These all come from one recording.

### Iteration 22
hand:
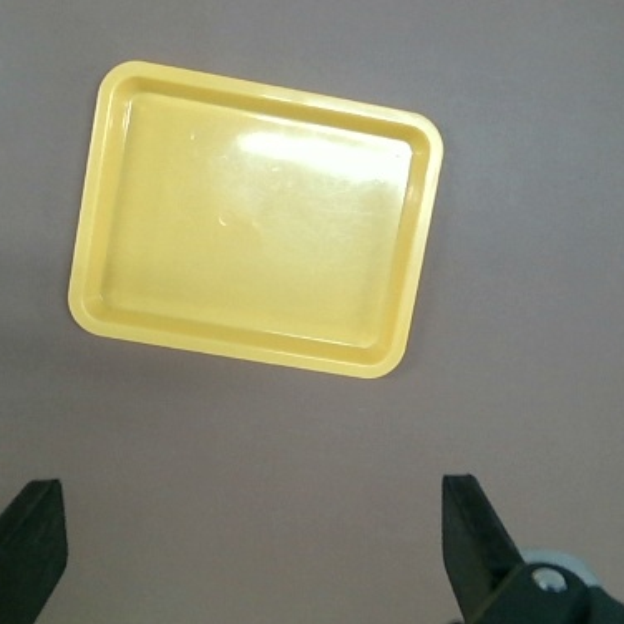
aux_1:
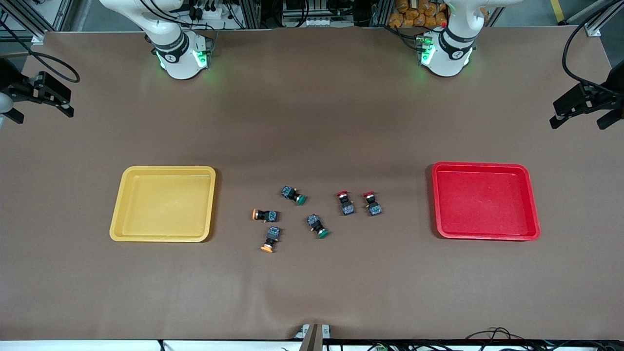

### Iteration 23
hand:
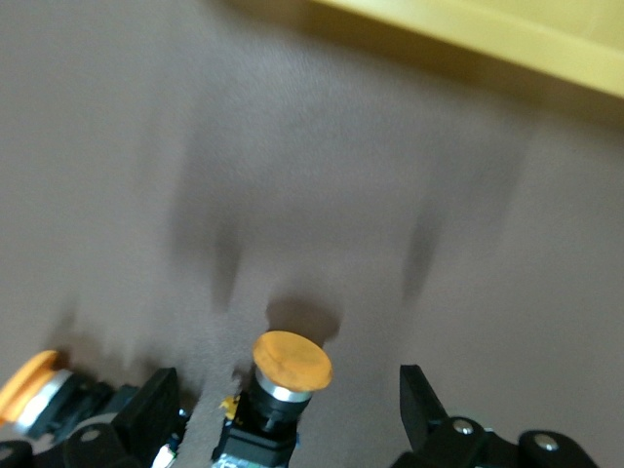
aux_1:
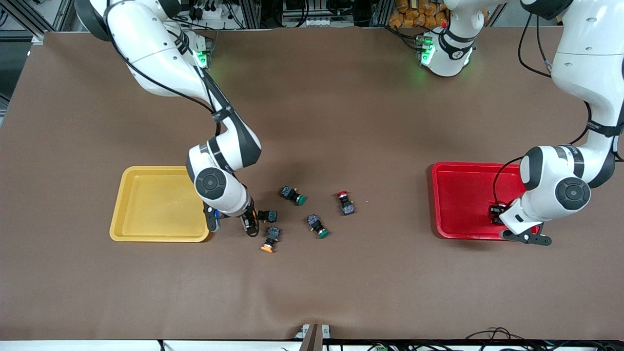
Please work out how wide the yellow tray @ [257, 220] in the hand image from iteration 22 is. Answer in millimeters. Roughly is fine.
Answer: 331mm
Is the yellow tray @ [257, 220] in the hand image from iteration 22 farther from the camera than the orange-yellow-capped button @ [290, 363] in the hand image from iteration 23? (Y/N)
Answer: Y
